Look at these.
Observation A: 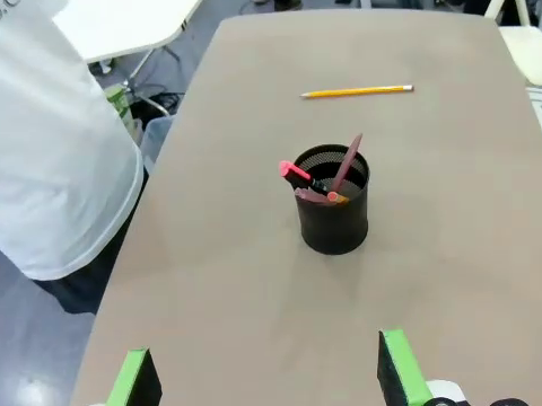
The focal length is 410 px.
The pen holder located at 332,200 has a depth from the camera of 39.8cm.
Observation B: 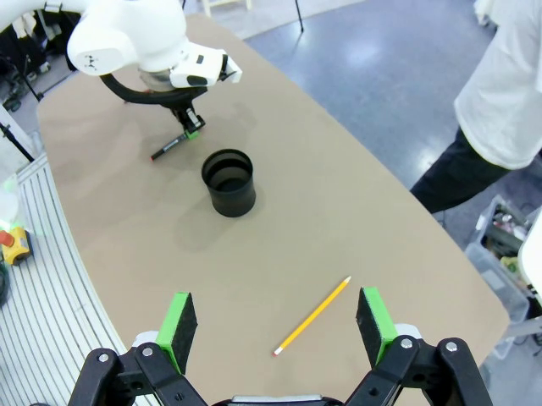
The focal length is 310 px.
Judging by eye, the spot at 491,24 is 253.1cm from the camera.
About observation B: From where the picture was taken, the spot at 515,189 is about 166.3cm away.
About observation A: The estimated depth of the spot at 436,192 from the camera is 50.0cm.
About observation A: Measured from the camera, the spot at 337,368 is 39.4cm away.
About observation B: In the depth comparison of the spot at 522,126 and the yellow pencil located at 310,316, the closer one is the yellow pencil located at 310,316.
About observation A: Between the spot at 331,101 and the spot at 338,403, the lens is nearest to the spot at 338,403.
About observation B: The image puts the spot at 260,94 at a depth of 67.6cm.
